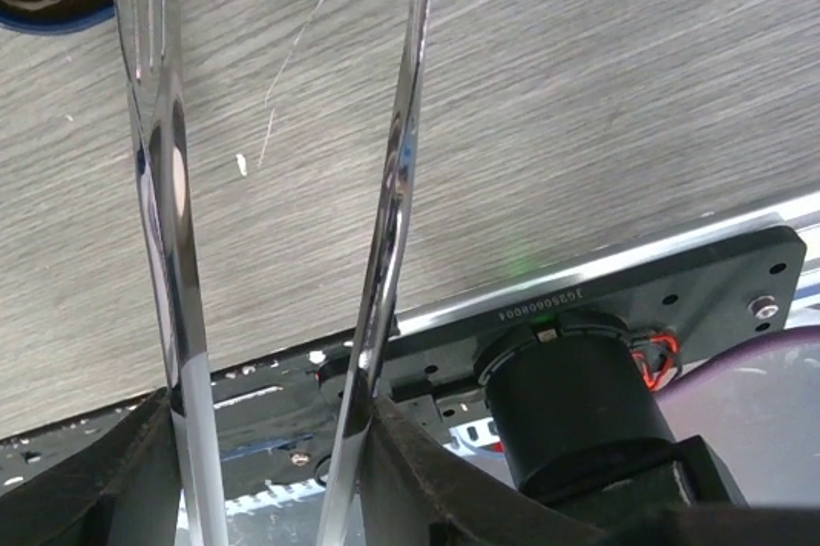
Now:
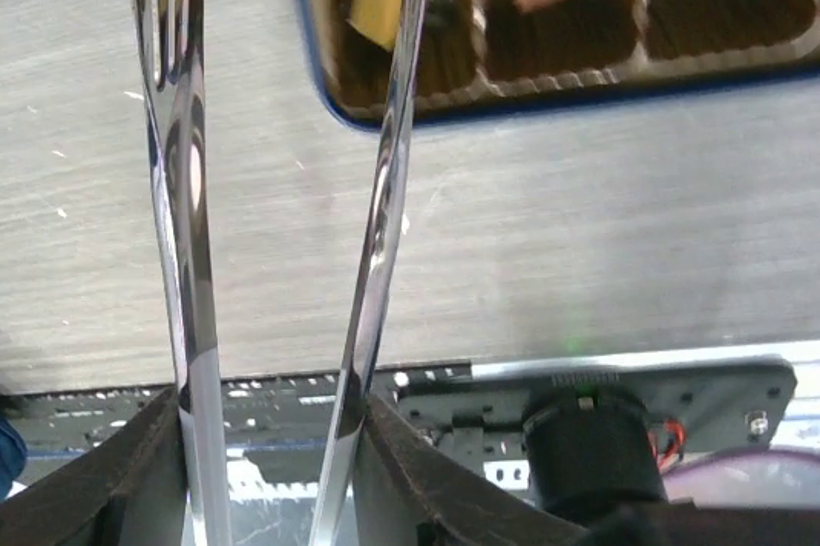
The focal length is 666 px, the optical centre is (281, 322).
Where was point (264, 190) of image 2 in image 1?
[44, 167]
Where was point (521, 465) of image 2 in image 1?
[483, 423]
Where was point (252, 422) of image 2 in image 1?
hidden
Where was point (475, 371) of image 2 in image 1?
[403, 329]
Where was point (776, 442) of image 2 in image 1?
[791, 325]
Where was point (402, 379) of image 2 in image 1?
[318, 357]
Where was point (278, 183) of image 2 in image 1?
[57, 152]
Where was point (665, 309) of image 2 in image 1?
[620, 197]
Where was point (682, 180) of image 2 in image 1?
[602, 13]
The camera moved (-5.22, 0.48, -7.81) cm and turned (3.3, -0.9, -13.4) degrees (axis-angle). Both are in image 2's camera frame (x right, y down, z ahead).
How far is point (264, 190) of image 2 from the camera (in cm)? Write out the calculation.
Same point in image 1: (44, 167)
Lens distortion: small
Corrected for the turn = (44, 167) rotated by (-3.3, 0.9, 13.4) degrees = (96, 159)
Disparity in x = 96 − 264 = -168 px
Pixels from centre = 96 − 281 = -185 px
Depth = (focal length × move right − pixels from centre × move ahead) ÷ disparity = (666 × (-5.22) − (-185) × (-7.81)) ÷ (-168) = (-3476.52 − 1444.85) ÷ (-168) = -4921.37 ÷ (-168) = 29.3 cm
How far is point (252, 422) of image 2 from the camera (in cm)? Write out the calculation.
Same point in image 1: hidden, so can't triangulate
Depth by eye ≈ 41.8 cm
